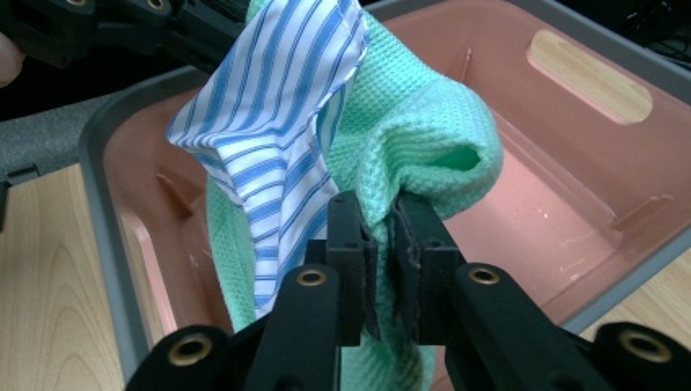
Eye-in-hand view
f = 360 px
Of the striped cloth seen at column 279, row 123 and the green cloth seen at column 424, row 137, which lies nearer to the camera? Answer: The green cloth
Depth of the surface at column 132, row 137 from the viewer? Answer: 18.1 centimetres
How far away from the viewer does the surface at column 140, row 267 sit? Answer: 14.9 centimetres
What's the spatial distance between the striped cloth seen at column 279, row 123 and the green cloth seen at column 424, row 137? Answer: 5.5 centimetres
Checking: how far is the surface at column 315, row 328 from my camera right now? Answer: 5.7 centimetres
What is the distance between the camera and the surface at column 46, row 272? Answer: 22.0 centimetres
